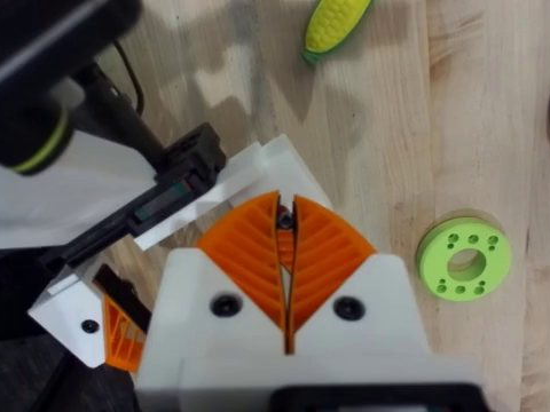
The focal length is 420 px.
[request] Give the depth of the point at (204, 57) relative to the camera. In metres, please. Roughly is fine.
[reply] approximately 0.35 meters
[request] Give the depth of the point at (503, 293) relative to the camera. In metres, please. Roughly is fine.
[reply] approximately 0.45 meters
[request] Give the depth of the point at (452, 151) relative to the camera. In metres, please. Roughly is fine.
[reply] approximately 0.39 meters
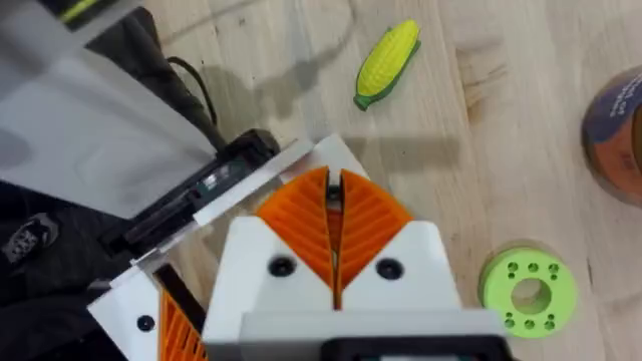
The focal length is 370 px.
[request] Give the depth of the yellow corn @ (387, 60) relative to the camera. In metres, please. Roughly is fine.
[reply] approximately 0.33 meters
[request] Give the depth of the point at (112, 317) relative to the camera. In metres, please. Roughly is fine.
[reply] approximately 0.21 meters
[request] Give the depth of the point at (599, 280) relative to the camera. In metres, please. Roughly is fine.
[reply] approximately 0.37 meters
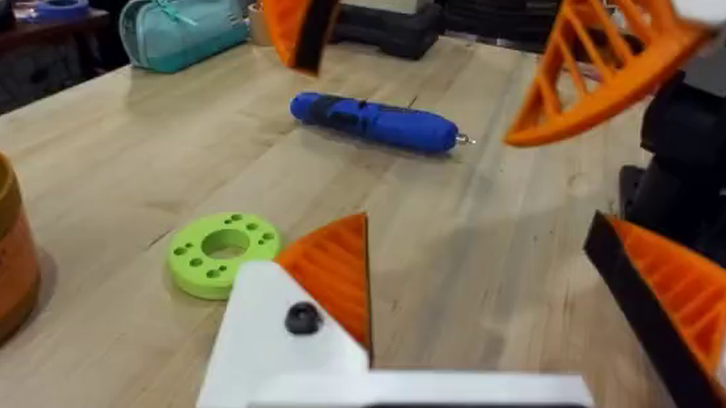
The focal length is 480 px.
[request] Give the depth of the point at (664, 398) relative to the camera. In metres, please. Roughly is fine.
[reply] approximately 0.32 meters
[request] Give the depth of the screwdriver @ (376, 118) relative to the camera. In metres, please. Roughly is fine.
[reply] approximately 0.57 meters
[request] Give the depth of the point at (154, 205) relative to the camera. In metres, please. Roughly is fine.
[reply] approximately 0.46 meters
